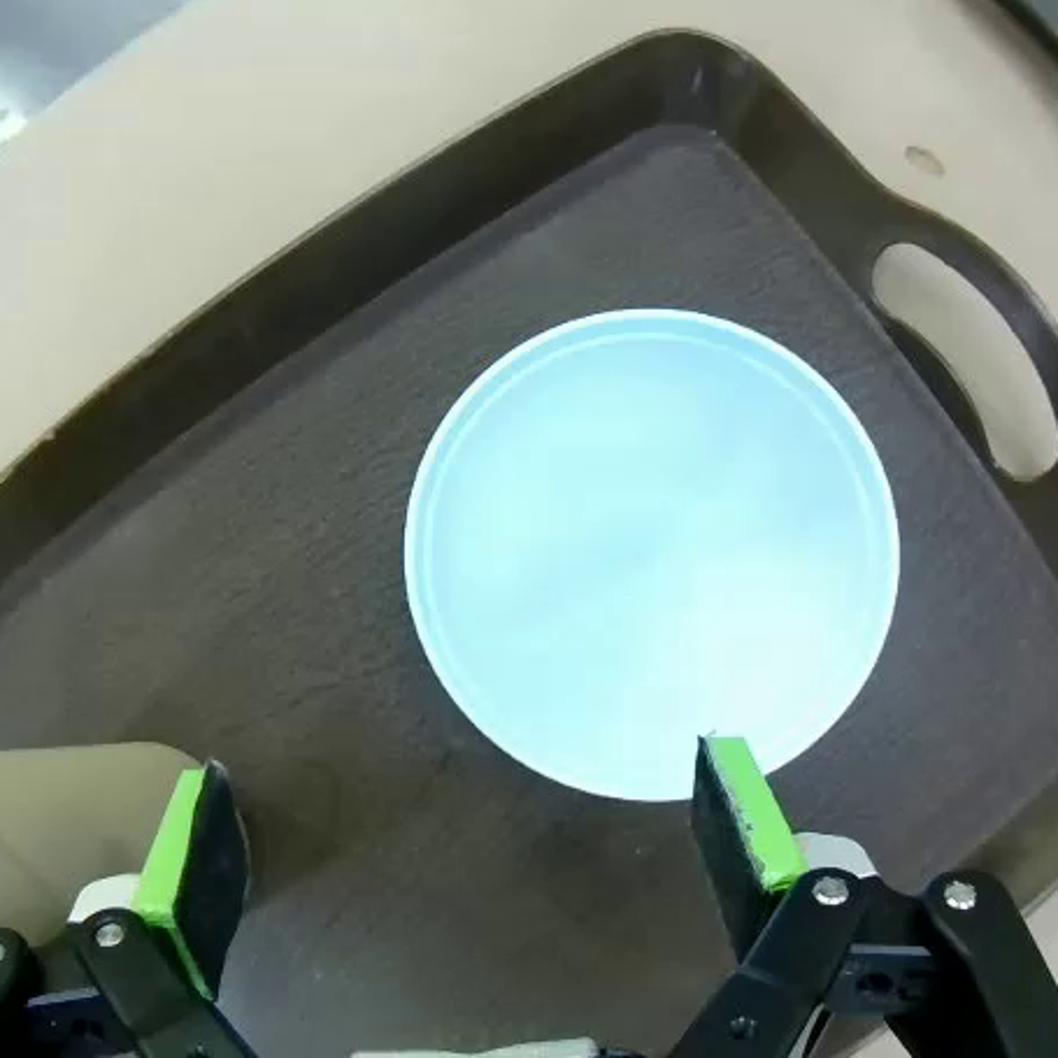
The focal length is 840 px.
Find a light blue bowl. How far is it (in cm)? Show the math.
Position in the image: (654, 545)
Edge pixels: (405, 554), (896, 554)
Apparent size = 896 - 405 = 491 px
Physical size ≈ 11.3 cm
Depth = focal length * physical size / apparent size = 840 * 11.3 / 491 = 19.3 cm
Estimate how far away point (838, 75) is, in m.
0.267
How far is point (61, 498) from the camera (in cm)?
24.2
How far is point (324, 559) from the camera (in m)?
0.243
